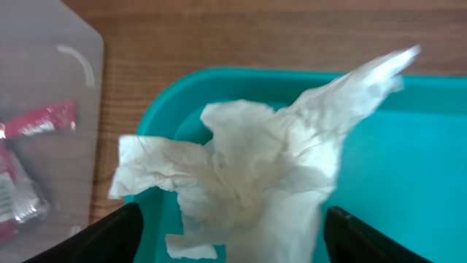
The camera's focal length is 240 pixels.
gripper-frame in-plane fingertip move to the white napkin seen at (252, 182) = 1 centimeter to the right, then 0 centimeters up
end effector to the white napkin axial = 2 centimeters
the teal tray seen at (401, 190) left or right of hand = right
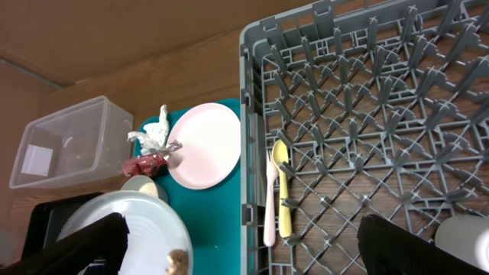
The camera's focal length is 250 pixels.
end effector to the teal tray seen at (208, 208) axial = 31 centimeters
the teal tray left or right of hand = left
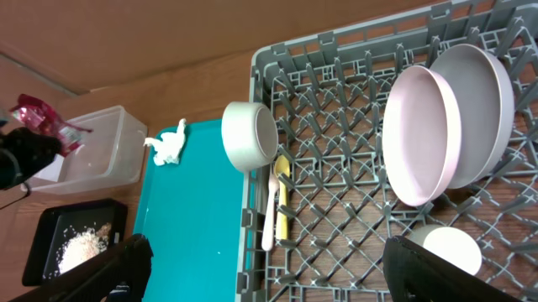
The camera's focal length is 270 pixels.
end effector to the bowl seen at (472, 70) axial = 27 centimeters
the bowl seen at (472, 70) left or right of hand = right
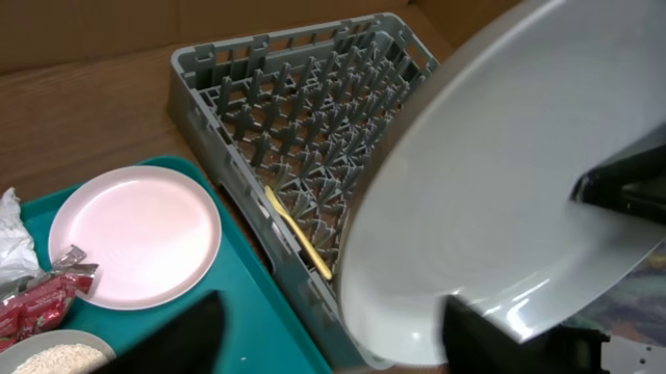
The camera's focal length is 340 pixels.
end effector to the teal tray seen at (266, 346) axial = 22 centimeters
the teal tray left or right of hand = left
